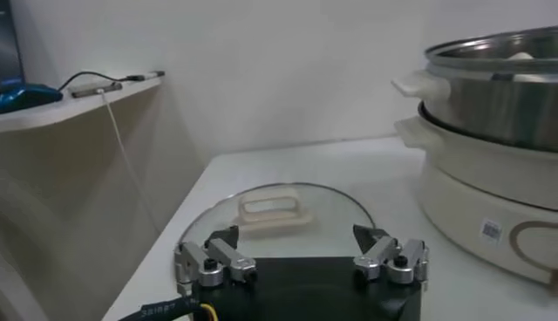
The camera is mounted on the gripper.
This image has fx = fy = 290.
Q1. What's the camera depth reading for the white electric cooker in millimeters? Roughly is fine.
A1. 278 millimeters

